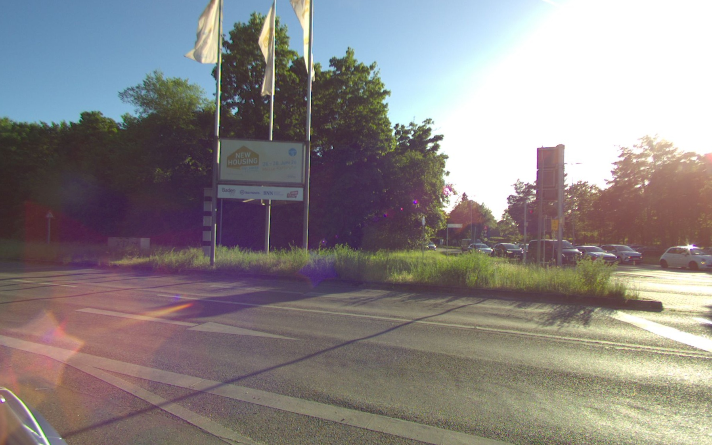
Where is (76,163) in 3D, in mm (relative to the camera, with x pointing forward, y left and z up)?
(49284, 35392, 7295)

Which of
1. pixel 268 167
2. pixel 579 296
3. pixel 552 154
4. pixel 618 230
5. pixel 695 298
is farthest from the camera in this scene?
pixel 618 230

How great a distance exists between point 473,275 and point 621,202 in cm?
8006

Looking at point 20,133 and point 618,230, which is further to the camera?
point 618,230

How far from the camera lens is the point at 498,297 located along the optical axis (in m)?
9.21

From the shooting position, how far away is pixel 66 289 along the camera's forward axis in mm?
9900

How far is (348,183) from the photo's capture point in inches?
1245

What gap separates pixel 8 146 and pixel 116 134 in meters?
12.7

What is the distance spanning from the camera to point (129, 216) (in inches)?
1610

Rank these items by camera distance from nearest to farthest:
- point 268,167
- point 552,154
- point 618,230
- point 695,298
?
point 695,298 → point 268,167 → point 552,154 → point 618,230

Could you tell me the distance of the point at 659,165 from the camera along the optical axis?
67.9 metres

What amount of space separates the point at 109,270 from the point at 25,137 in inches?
2059

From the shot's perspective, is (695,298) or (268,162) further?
(268,162)

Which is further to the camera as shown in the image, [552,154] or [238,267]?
[552,154]

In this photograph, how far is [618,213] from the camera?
7128 cm

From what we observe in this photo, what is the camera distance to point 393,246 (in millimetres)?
34110

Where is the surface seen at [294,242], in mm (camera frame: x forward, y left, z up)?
(34000, 5319, -1640)

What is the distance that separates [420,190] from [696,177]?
63551 mm

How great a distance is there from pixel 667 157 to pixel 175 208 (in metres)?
74.7

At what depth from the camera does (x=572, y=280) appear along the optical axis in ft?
30.7

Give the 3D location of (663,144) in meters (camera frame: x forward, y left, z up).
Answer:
(68.88, -52.52, 12.90)

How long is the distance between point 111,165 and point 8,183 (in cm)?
1784

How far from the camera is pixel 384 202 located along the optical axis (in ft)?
130
